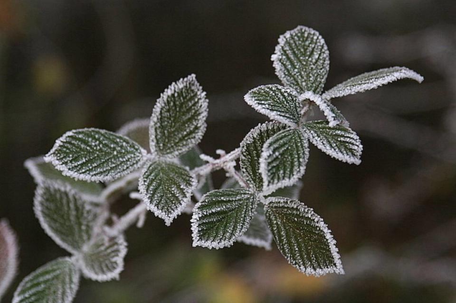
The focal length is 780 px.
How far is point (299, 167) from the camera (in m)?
0.286
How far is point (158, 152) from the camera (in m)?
0.333
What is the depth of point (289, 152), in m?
0.288
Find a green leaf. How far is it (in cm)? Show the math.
Pixel: (371, 81)
Edge pixels: (323, 94), (421, 75)
Span in the image = sqrt((421 - 323)**2 + (94 - 75)**2) = 100 px
Physical span ~ 3.9 cm
Depth = focal length * physical span / span in the image = 780 * 3.9 / 100 = 30.4 cm
